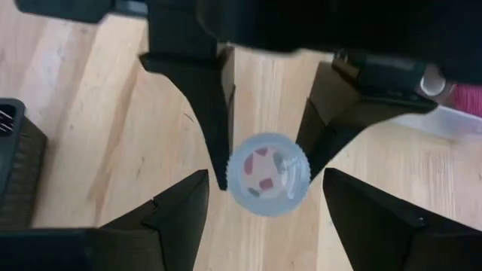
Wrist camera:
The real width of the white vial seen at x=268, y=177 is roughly 1.2 in.
